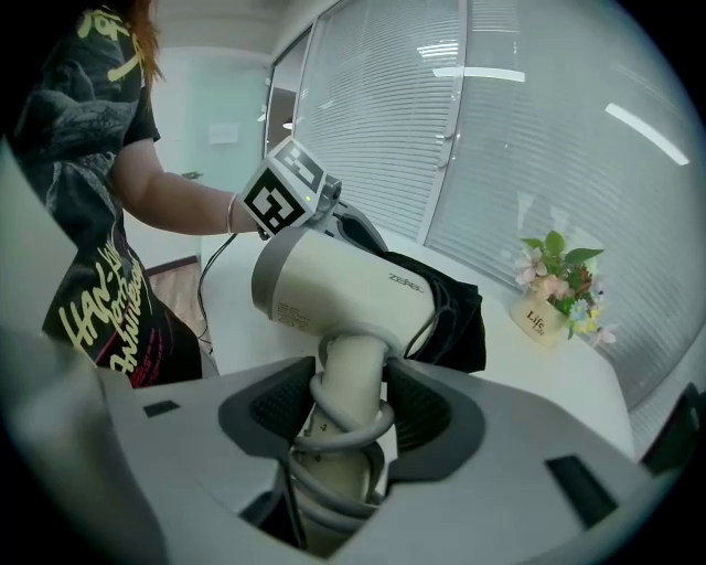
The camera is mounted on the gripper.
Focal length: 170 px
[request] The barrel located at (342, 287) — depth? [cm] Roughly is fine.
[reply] approximately 9 centimetres
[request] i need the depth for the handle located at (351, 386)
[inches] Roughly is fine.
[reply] approximately 3 inches
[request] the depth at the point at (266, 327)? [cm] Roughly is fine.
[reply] approximately 20 centimetres
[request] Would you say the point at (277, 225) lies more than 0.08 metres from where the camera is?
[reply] yes
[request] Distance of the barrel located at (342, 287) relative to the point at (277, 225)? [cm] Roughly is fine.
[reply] approximately 11 centimetres
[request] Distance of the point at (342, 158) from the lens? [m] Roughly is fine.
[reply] approximately 0.72 metres
